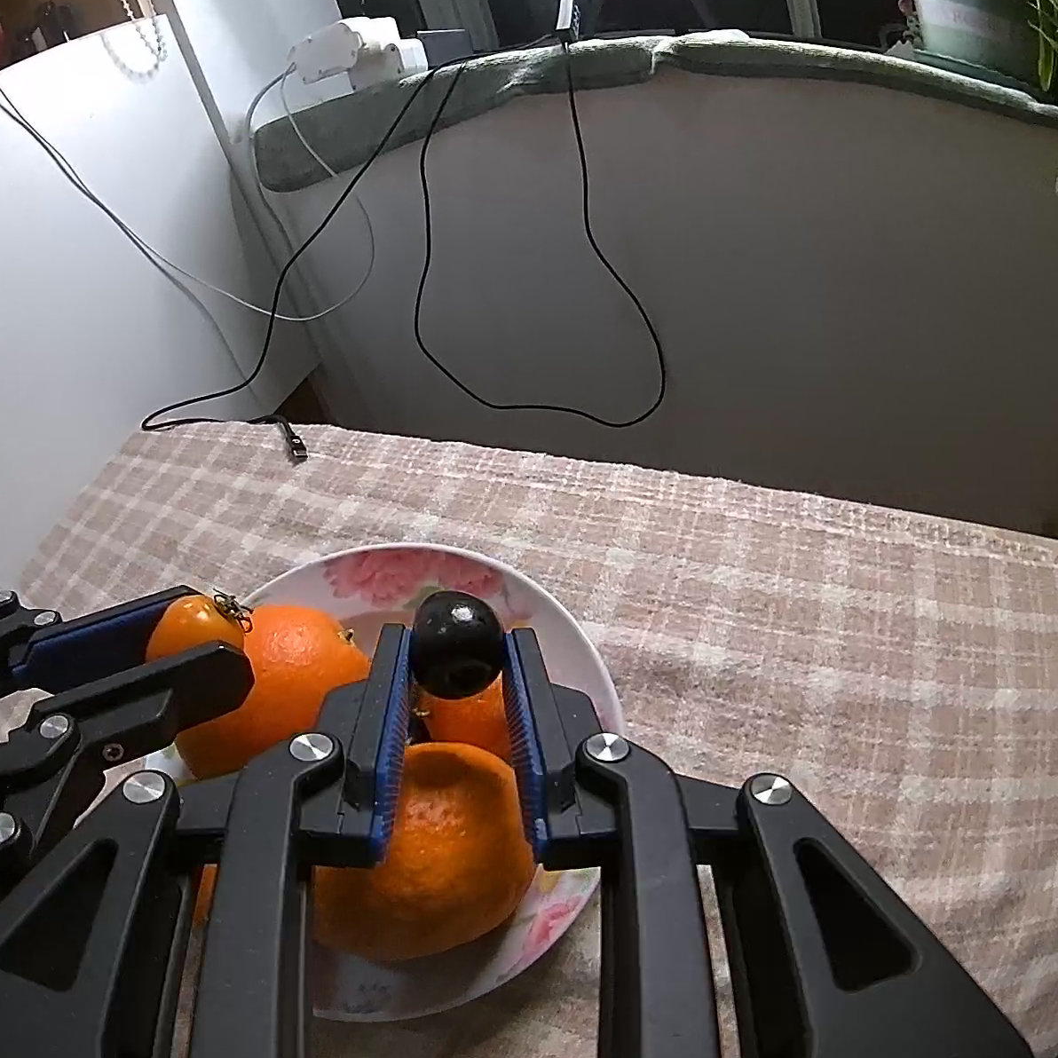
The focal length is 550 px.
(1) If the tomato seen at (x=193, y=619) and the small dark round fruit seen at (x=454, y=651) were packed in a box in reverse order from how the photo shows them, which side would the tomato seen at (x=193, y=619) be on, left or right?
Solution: right
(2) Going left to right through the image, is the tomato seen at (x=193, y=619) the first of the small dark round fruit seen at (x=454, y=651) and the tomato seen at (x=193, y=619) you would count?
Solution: yes
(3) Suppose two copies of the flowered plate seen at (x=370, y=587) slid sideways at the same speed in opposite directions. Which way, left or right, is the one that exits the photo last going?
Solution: right
